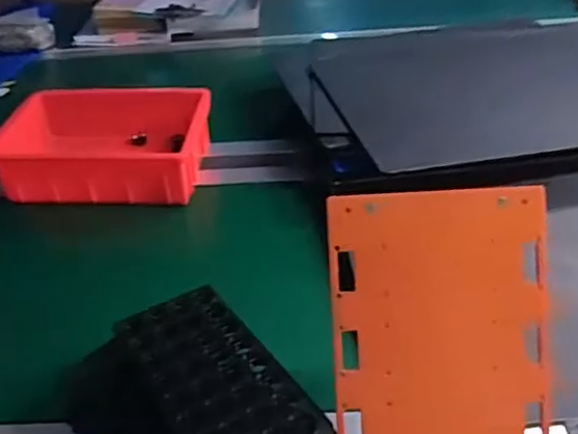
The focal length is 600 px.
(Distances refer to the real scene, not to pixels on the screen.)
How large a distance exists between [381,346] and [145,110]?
62.1cm

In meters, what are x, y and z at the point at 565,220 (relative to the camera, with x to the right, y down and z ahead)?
(0.404, 0.006, 0.916)

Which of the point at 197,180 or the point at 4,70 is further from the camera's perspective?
the point at 4,70

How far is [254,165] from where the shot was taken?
2.992 feet

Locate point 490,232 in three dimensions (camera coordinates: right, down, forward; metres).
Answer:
(0.148, 0.012, 0.456)

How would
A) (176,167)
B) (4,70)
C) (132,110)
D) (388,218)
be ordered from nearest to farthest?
1. (388,218)
2. (176,167)
3. (132,110)
4. (4,70)

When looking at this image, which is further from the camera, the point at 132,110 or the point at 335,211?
the point at 132,110

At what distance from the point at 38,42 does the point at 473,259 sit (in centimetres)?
106.5

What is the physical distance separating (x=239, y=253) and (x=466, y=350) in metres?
0.475

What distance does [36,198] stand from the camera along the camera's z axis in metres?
0.814

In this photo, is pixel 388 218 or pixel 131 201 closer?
pixel 388 218

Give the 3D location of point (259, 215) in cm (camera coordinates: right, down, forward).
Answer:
(-4.3, -0.2, 87.8)

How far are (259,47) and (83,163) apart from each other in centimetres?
61.1

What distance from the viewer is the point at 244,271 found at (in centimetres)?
88.3

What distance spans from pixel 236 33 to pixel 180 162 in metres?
0.547

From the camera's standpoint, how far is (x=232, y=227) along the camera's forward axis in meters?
0.882

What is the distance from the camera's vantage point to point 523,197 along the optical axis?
45.5cm

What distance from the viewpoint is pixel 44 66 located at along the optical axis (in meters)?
1.212

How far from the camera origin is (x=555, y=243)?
916 mm

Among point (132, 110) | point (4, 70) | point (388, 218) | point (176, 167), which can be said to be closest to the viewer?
point (388, 218)

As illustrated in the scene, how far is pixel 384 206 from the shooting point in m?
0.451

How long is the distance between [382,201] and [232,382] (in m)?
0.183

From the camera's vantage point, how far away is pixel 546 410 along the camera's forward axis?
45.9 centimetres
